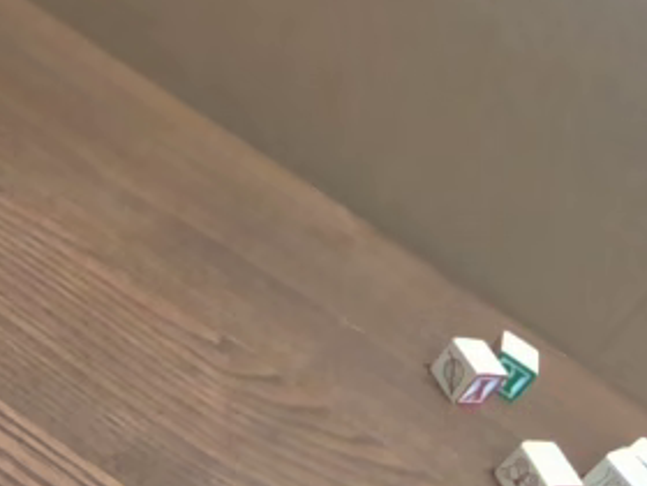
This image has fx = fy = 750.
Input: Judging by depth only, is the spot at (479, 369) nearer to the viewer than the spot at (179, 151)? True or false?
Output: true
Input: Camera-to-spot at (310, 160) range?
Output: roughly 0.657m
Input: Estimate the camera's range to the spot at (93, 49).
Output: roughly 0.638m
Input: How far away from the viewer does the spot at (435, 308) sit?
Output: roughly 0.575m
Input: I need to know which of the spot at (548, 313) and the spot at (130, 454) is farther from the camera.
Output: the spot at (548, 313)
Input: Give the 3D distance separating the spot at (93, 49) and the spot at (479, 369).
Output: roughly 0.417m
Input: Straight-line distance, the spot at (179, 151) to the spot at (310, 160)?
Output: roughly 0.136m
